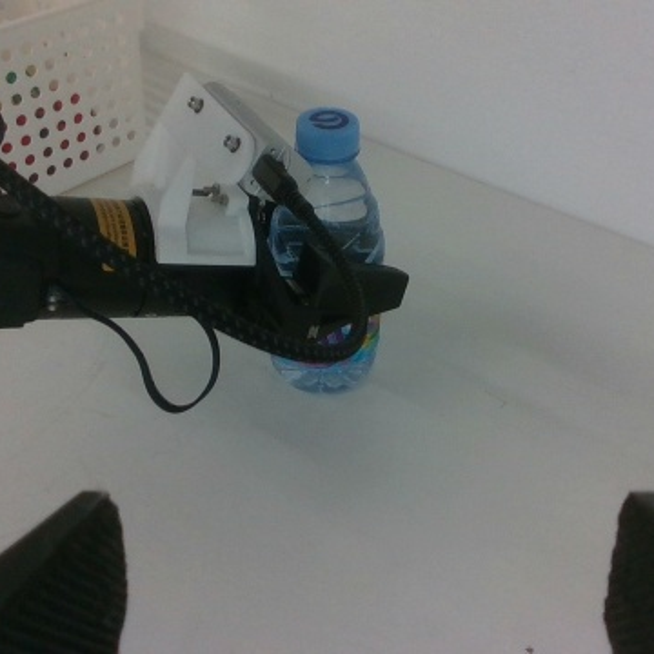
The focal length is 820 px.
Query: End effector frame, image vertical: up or down toward the blue cap?
Result: Up
Query: Estimate the camera's range to the blue cap.
Result: 40.2 centimeters
Query: What's the straight-line gap from fingertip to the bottle?
Result: 30.9 centimeters
